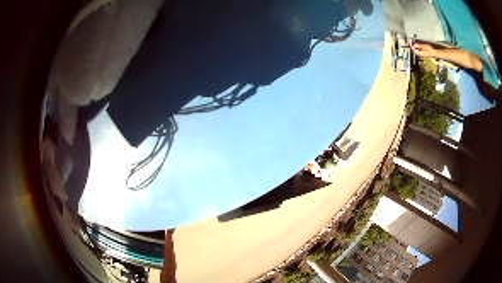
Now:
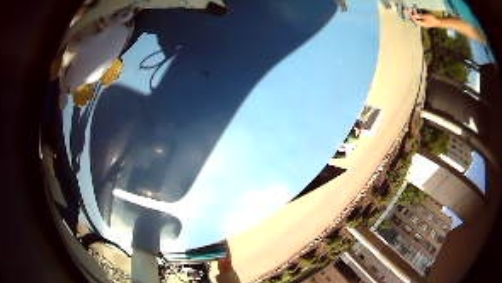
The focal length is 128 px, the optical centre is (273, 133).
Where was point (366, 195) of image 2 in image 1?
[331, 230]
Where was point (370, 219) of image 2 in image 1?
[331, 254]
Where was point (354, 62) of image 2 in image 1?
[365, 44]
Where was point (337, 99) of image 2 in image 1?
[351, 65]
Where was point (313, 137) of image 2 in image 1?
[326, 89]
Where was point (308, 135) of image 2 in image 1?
[322, 82]
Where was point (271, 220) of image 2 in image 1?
[227, 240]
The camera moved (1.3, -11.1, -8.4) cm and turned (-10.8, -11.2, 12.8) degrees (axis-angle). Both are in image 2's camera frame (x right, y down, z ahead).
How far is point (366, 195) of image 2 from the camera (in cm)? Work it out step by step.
In image 1: (331, 230)
Lens distortion: too large to triangulate
Depth ≈ 384.9 cm
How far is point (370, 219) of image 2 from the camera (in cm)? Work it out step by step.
In image 1: (331, 254)
Lens distortion: too large to triangulate
Depth ≈ 422.2 cm
